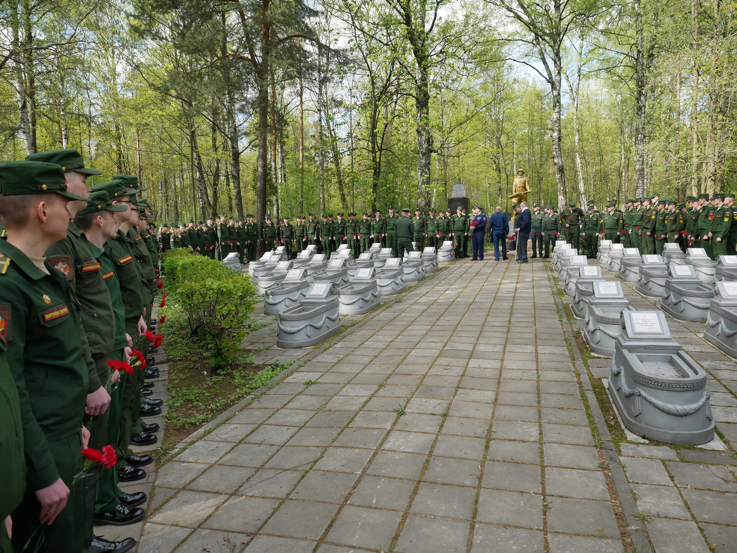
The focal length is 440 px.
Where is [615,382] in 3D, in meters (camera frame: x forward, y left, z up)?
(4.44, -2.51, -1.08)

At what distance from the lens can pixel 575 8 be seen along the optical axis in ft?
69.2

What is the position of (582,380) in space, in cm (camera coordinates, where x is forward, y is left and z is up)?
(495, -243, -119)

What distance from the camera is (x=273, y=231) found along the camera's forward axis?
21.4 meters

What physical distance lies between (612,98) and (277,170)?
2859 centimetres

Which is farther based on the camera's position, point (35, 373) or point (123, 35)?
point (123, 35)

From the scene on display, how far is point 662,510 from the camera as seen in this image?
2779mm

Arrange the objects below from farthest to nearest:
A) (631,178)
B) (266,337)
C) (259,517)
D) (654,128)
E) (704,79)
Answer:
(631,178)
(654,128)
(704,79)
(266,337)
(259,517)

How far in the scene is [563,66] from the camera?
32906 mm

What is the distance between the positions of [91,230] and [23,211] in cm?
137

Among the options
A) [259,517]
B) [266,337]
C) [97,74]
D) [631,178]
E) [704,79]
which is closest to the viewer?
[259,517]

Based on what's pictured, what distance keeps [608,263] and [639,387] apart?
11.6 meters

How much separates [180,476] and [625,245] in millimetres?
17526

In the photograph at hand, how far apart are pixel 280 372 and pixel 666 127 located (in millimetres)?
22825

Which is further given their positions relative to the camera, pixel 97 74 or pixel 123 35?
pixel 123 35

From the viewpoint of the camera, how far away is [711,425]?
3.63 meters

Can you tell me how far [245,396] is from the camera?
5008 millimetres

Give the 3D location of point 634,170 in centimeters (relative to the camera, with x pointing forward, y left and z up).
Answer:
(3262, -1989, 791)

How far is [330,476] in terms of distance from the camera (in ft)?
10.7

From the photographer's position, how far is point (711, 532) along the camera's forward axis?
2559 millimetres

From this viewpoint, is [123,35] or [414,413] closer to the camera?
[414,413]

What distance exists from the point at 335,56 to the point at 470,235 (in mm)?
9174

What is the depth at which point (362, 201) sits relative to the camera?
1251 inches
